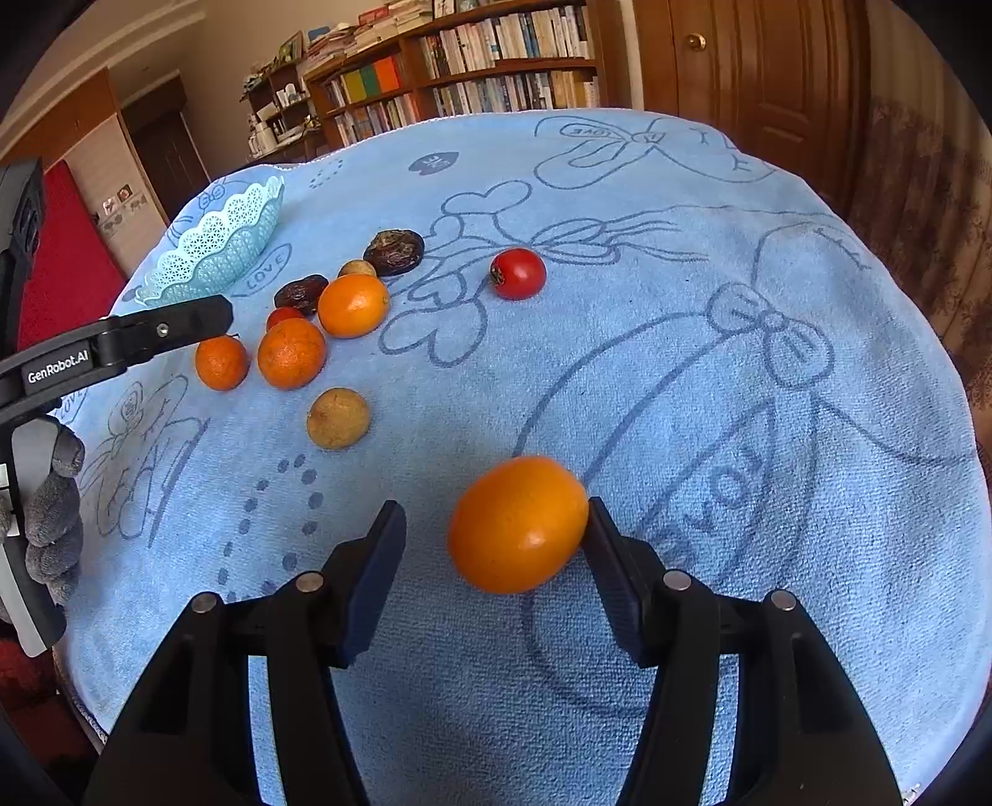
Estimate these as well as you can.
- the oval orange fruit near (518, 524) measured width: 4 centimeters
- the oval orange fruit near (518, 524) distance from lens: 10 centimeters
